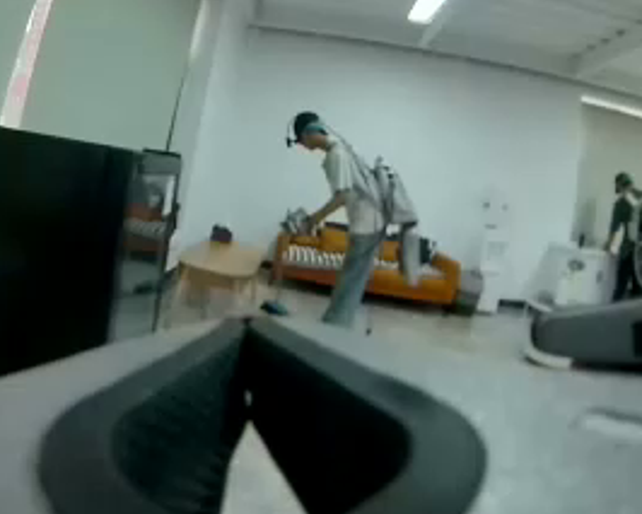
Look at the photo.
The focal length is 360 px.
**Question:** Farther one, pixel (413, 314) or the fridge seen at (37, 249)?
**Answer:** pixel (413, 314)

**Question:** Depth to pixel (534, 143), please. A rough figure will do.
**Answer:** about 4.1 m

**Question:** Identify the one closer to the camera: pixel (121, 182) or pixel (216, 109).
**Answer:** pixel (121, 182)

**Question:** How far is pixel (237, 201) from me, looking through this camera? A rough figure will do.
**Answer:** about 3.9 m

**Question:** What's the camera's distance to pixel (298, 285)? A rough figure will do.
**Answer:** about 3.6 m

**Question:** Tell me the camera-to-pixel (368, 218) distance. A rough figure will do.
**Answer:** about 2.4 m

